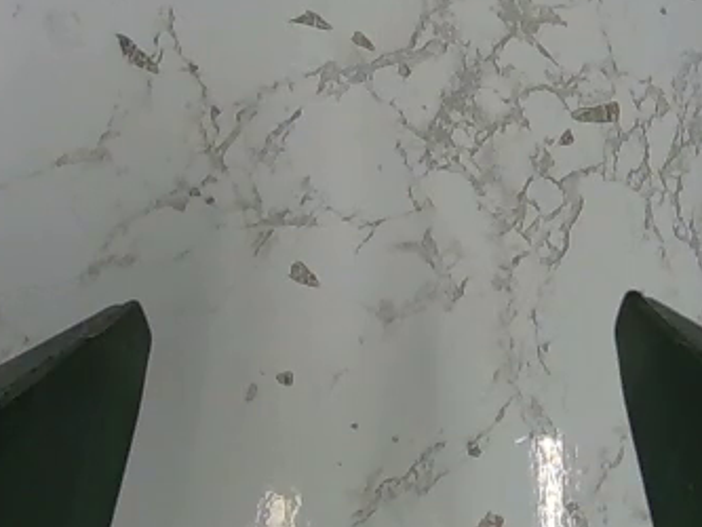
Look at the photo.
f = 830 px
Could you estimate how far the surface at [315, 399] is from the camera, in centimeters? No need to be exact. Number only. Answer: 26
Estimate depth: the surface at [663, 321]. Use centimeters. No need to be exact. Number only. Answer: 13
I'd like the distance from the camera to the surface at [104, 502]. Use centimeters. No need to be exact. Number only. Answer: 13
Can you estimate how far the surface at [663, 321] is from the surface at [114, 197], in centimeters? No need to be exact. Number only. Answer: 17
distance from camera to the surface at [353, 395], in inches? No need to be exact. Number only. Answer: 11
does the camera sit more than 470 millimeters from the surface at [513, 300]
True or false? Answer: False
